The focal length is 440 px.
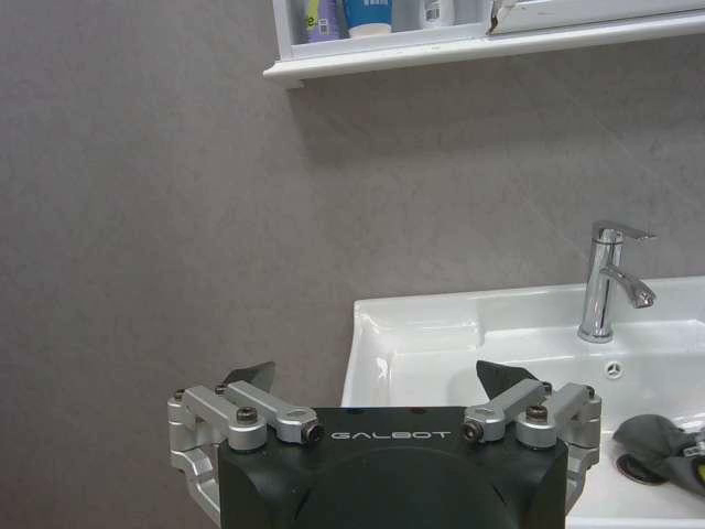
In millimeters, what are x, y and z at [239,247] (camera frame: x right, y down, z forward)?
(-207, -42, 781)

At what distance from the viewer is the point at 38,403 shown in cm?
92.1

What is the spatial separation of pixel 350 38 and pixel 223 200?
34.2cm

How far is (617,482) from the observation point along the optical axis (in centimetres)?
58.9

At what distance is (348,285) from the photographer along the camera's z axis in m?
0.788

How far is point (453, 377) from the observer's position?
2.166 ft

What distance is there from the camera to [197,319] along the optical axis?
83.2 cm

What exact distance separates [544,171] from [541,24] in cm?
23.2

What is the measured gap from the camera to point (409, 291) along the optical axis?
2.566 ft

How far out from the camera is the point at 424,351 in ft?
2.358

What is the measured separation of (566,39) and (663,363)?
492mm

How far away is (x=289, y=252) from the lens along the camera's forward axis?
77.8cm

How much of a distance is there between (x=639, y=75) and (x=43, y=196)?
3.336 feet

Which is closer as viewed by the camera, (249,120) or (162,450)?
(249,120)

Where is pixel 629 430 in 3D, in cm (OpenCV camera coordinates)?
(39.3, 22.8, 61.5)

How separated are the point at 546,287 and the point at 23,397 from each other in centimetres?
108.2

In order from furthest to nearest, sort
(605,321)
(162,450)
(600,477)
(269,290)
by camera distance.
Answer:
1. (162,450)
2. (269,290)
3. (605,321)
4. (600,477)

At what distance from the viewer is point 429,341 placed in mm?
732

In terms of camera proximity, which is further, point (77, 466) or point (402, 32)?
point (77, 466)

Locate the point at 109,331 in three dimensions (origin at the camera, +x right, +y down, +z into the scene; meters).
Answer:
(-0.485, 0.120, 0.853)

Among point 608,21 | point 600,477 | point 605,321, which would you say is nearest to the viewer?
point 608,21

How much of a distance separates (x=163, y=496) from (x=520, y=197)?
3.233 ft
